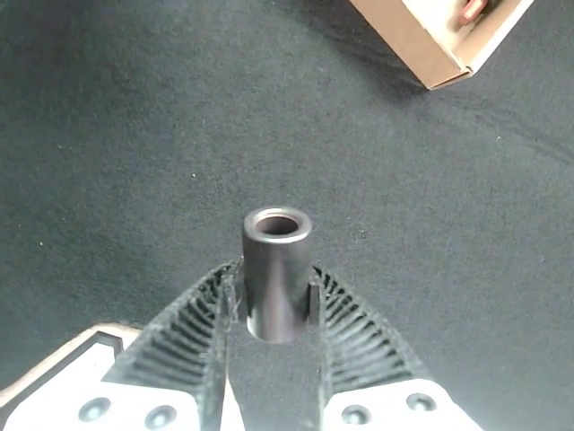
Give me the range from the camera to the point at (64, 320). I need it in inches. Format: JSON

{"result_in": 8.7}

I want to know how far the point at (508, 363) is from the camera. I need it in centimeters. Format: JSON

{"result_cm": 29.6}

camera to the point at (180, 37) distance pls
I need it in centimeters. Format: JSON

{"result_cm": 23.4}

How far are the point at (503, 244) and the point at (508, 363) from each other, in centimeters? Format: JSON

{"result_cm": 8.6}

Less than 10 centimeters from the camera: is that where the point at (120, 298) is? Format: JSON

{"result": false}

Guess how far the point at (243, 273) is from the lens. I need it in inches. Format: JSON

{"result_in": 4.8}

